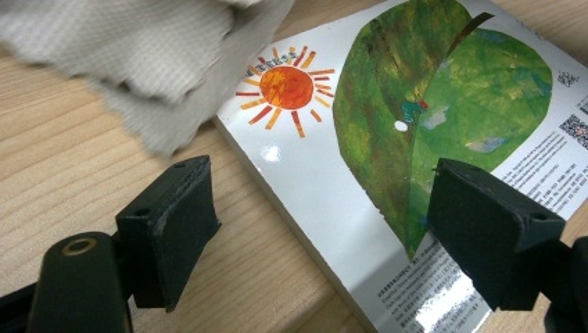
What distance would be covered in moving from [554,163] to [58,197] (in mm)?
184

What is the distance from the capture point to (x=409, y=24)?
0.152 metres

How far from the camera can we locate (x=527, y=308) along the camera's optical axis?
0.067 m

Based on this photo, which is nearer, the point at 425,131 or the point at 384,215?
the point at 384,215

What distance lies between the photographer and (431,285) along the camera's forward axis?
0.091 metres

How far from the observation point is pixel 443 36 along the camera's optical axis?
0.496 feet

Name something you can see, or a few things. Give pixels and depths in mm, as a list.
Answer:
- picture book (387, 118): 120 mm

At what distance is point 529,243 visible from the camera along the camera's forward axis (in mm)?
63

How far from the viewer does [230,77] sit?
0.390 ft

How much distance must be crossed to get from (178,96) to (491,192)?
10.7 centimetres

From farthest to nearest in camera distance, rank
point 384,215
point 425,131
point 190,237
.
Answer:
point 425,131
point 384,215
point 190,237

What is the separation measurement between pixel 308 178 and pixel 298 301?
0.128 feet

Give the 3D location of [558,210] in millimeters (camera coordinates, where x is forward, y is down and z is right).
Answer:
(111, 16, 98)

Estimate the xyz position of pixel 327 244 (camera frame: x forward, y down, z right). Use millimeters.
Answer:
(92, 24, 10)

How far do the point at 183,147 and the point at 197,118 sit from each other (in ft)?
0.040

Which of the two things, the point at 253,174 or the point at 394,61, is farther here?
the point at 394,61

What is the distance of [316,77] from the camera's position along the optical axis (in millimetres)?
126

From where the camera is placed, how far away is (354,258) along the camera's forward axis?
0.300 feet
